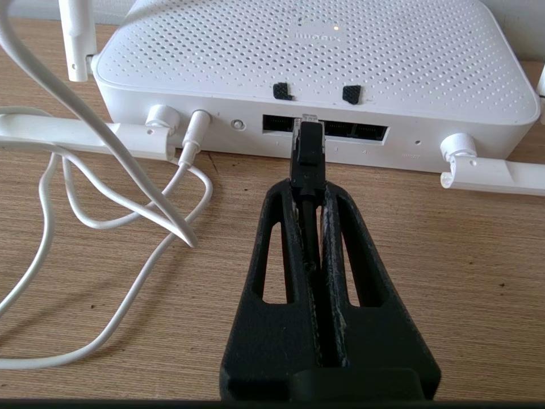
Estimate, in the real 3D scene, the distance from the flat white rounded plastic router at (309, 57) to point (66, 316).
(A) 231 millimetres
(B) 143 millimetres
B
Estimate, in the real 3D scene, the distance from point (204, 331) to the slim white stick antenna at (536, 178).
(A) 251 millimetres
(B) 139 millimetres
B
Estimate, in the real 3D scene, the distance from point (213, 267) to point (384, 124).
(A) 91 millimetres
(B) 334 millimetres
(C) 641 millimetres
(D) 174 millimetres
A
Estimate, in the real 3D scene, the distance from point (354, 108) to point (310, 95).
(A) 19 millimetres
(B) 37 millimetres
A
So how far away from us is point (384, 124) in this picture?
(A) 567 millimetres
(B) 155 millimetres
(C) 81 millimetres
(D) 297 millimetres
B
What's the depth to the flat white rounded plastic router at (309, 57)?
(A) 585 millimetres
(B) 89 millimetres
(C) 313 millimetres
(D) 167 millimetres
D
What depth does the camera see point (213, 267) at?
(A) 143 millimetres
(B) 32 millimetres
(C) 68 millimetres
A
